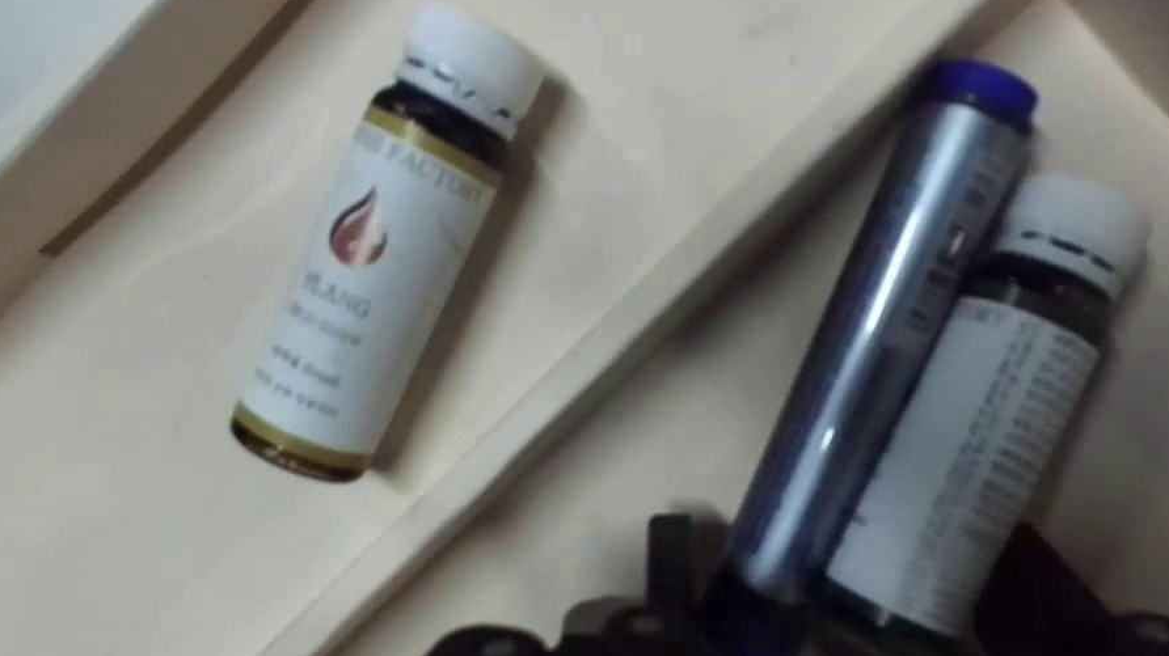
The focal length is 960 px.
What is the maximum extent of the marker? A rough figure will do.

90mm

Before I do anything, I need to know how wide the marker is. A rough figure will do.

18mm

If you measured straight from the marker located at (866, 346) to the white-capped bottle located at (966, 464) with a ruler, what would you get? A rough figure will do.

24mm

